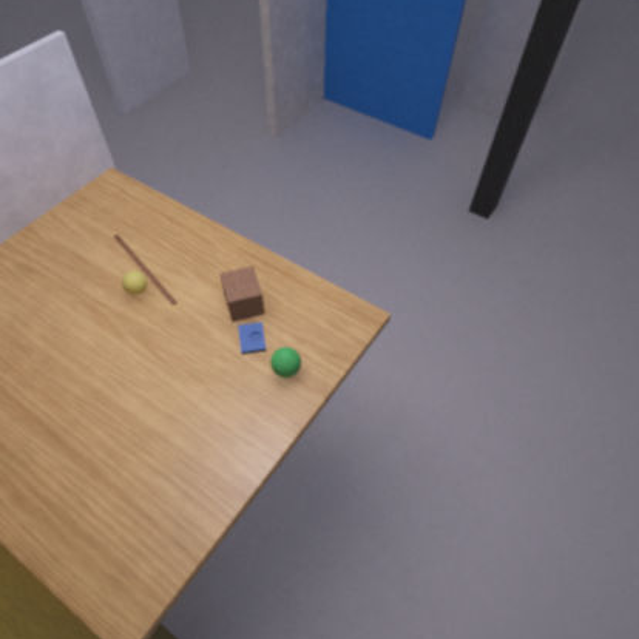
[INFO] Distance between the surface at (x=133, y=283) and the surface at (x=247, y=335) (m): 0.284 m
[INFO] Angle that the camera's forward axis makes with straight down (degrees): 37°
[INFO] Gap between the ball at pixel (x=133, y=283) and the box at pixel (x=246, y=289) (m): 0.172 m
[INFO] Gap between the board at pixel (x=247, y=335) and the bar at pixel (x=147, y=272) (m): 0.160 m
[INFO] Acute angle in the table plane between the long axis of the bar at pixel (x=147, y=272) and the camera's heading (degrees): 42°
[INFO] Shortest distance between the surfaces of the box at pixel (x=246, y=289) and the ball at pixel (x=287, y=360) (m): 0.122 m
